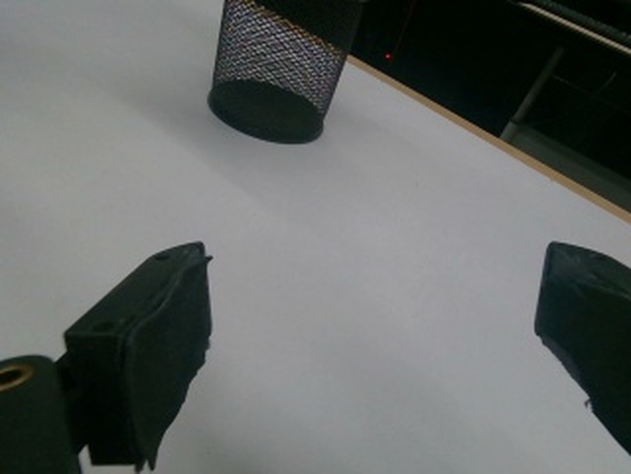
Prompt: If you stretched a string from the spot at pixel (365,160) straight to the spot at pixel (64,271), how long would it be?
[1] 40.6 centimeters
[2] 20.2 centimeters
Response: [2] 20.2 centimeters

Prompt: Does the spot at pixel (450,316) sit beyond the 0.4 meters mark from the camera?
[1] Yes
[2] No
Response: [2] No

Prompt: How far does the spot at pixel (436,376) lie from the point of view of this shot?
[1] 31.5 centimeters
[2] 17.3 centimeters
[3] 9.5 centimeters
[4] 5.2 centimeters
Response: [2] 17.3 centimeters

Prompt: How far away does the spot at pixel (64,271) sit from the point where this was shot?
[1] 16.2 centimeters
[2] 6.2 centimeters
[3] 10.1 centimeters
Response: [1] 16.2 centimeters

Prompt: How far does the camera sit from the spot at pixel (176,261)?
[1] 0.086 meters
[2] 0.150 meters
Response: [1] 0.086 meters

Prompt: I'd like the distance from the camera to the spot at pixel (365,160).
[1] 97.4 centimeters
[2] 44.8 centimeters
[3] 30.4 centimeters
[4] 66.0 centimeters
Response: [3] 30.4 centimeters

